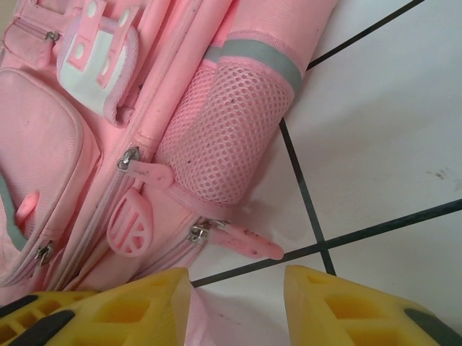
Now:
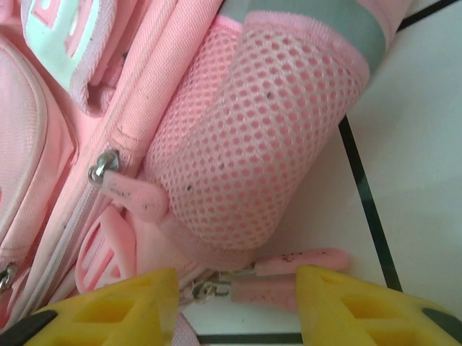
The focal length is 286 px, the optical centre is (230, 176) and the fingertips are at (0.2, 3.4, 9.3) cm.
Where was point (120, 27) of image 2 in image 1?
[138, 68]
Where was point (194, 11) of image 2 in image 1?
[189, 55]
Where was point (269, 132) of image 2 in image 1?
[233, 121]
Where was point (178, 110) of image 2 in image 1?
[179, 119]
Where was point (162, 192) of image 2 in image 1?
[170, 169]
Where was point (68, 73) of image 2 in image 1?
[101, 99]
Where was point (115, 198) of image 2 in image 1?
[137, 177]
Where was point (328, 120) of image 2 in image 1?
[269, 114]
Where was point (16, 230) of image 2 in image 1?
[57, 214]
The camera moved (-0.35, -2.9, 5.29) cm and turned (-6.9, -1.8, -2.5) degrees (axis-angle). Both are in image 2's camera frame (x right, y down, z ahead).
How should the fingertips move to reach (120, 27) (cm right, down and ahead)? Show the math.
In image 1: (138, 68)
Lens distortion: small
With the camera's turn undone = (138, 68) rotated by (6.9, 1.8, 2.5) degrees = (149, 24)
Shift in x = 149 - 120 = 29 px
Pixels from centre = 149 - 230 = -81 px
Depth = (focal length * move right - pixels from centre * move ahead) / shift = (286 * (-0.35) - (-81) * 5.29) / 29 = (-100.1 - (-428.49)) / 29 = 328.39 / 29 = 11.3 cm
Right of the camera = (x - centre x) * depth / focal length = (120 - 230) * 11.3 / 286 = -4.3 cm
Down from the camera = (y - centre y) * depth / focal length = (27 - 176) * 11.3 / 286 = -5.9 cm
Offset = (right, down, depth) - fingertips = (-4.3, -5.9, 11.3) - (0.2, 3.4, 9.3) = (-4.5, -9.3, 2.0) cm
If I closed now, would that point be between the fingertips? no
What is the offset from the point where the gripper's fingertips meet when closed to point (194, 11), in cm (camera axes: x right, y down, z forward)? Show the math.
In image 1: (189, 55)
Lens distortion: small
With the camera's turn undone = (189, 55) rotated by (6.9, 1.8, 2.5) degrees = (202, 11)
Shift in x = 202 - 194 = 8 px, too small to triangulate
Depth: about 9.4 cm
Right of the camera = (x - centre x) * depth / focal length = (194 - 230) * 9.4 / 286 = -1.2 cm
Down from the camera = (y - centre y) * depth / focal length = (11 - 176) * 9.4 / 286 = -5.4 cm
Offset = (right, down, depth) - fingertips = (-1.2, -5.4, 9.4) - (0.2, 3.4, 9.3) = (-1.4, -8.8, 0.1) cm
If I closed now, would that point be between the fingertips? no
